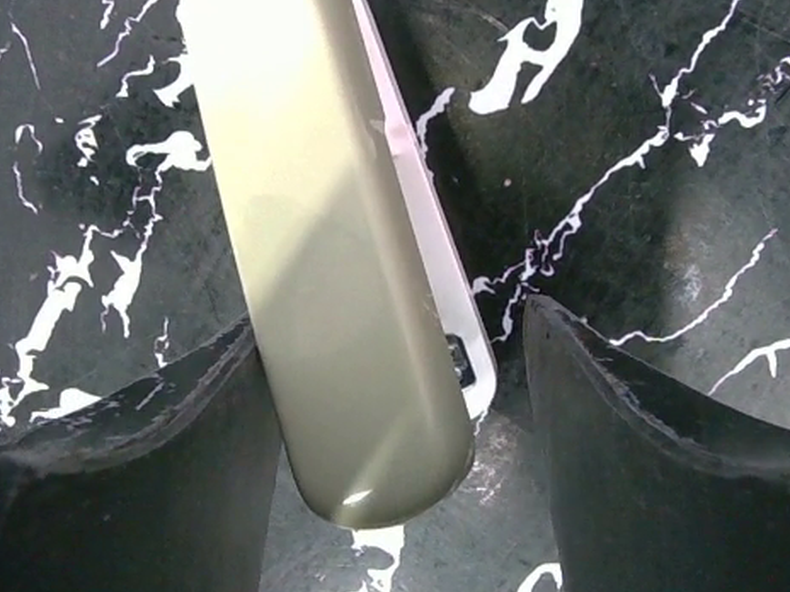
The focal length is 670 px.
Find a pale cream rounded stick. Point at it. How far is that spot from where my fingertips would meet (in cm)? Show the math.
Where the fingertips would meet: pixel (410, 315), depth ~ 14.9 cm
Pale cream rounded stick: pixel (353, 347), depth ~ 10.5 cm
Ahead = object depth - fingertip depth = 10.5 - 14.9 = -4.4 cm
Right of the fingertips ~ -0.9 cm
Down from the fingertips ~ -0.1 cm
Total distance = sqrt(ahead**2 + right**2 + down**2) = sqrt((-4.4)**2 + (-0.9)**2 + (-0.1)**2) = 4.5 cm
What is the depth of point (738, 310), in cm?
14.5
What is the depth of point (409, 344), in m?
0.104
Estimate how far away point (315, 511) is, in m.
0.106
